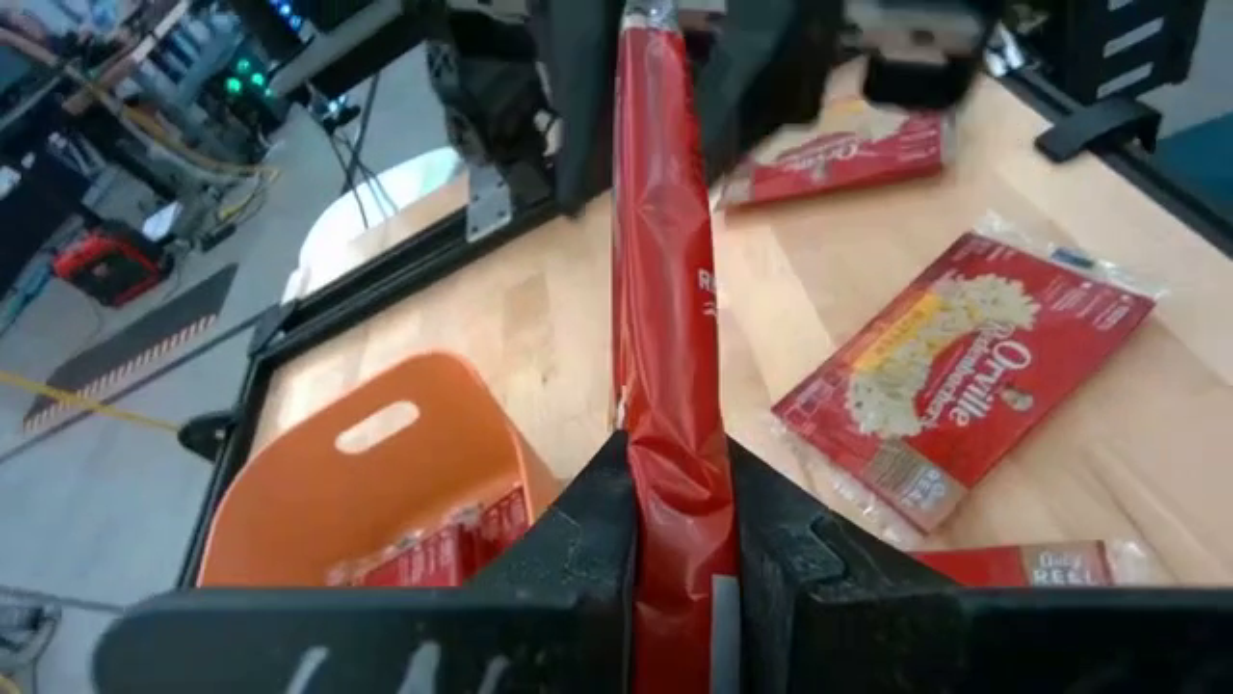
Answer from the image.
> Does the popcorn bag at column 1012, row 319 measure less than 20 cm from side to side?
yep
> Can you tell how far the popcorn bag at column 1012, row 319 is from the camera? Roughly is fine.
32 cm
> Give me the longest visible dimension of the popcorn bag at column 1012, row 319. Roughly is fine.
17 cm
